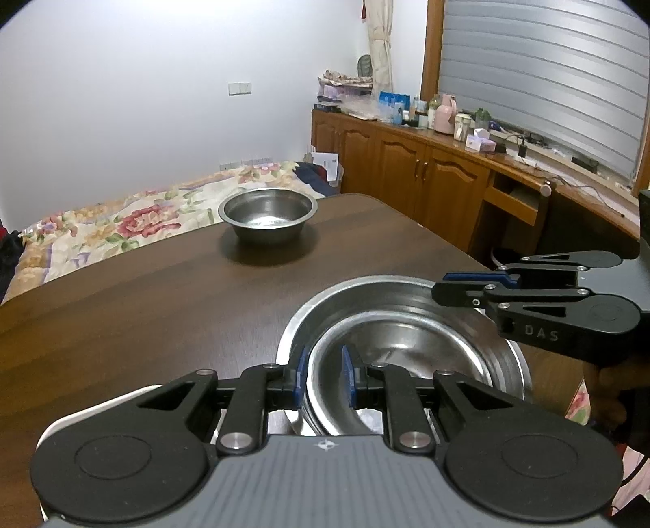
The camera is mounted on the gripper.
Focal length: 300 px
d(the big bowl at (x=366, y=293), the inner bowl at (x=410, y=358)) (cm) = 6
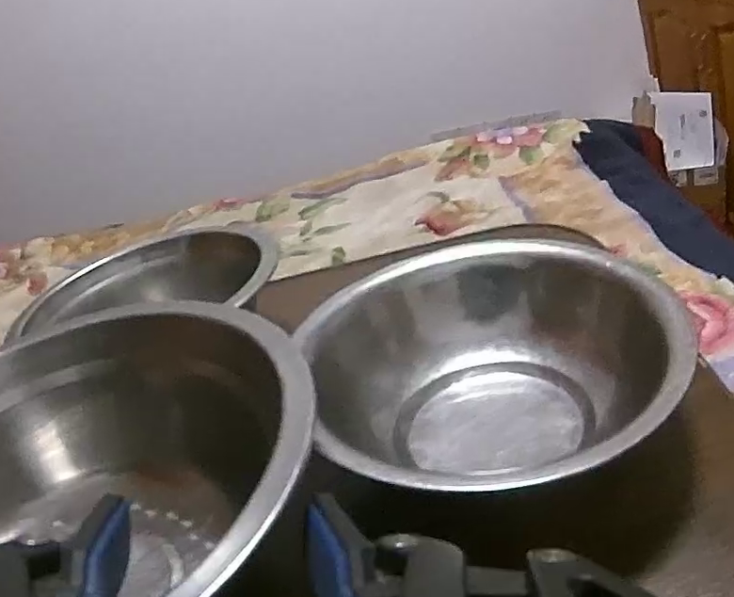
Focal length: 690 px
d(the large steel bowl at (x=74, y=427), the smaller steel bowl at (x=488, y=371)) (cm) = 14
